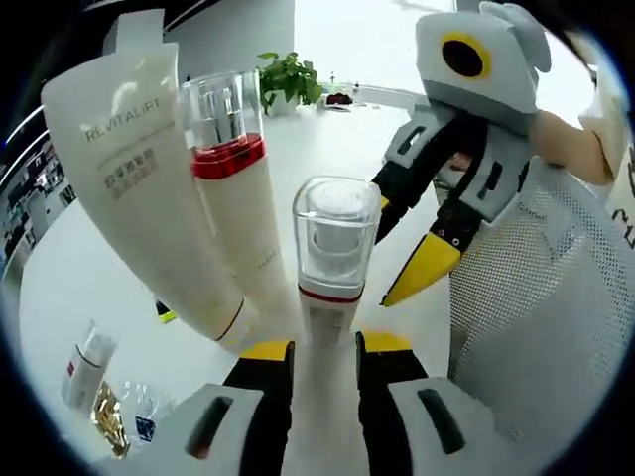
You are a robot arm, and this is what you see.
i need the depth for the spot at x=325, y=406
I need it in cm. around 10.7 cm
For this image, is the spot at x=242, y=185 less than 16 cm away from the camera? yep
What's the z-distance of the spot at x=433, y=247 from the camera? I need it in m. around 0.093 m
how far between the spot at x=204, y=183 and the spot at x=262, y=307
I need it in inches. around 4.5 in
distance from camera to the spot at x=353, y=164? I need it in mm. around 385 mm
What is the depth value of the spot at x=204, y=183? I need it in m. around 0.084 m
